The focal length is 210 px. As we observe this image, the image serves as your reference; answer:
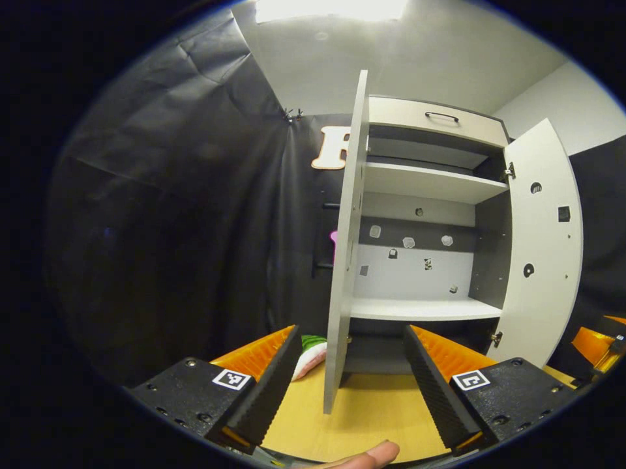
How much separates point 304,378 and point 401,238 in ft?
2.24

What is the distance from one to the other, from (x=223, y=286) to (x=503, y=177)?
3.353ft

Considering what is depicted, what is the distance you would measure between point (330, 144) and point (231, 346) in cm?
113.4

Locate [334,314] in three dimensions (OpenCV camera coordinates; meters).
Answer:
(0.025, 0.121, 0.259)

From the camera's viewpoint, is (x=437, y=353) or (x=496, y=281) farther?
(x=496, y=281)

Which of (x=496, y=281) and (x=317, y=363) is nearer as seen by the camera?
(x=496, y=281)

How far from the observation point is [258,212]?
0.89 meters

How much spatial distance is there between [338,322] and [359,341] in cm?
52.9

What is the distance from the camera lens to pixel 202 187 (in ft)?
1.74

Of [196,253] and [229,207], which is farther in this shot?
[229,207]

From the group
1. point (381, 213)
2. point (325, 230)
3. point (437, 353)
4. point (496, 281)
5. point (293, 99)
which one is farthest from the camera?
point (293, 99)

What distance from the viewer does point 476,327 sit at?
19.52 inches

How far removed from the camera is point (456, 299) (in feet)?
2.01

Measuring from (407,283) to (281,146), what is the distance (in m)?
0.97

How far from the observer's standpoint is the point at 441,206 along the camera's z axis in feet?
2.28

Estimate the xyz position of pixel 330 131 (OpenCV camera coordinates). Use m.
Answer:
(0.068, -0.623, 0.994)

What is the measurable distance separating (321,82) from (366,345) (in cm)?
184.8

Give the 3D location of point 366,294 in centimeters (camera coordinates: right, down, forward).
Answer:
(19.6, 26.3, 74.5)

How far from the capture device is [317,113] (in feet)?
3.53

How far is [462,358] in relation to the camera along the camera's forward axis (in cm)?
7.1

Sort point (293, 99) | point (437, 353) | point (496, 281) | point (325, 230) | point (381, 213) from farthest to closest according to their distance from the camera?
point (293, 99), point (325, 230), point (381, 213), point (496, 281), point (437, 353)

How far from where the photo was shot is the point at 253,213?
2.818ft

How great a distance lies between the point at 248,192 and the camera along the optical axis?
30.99 inches
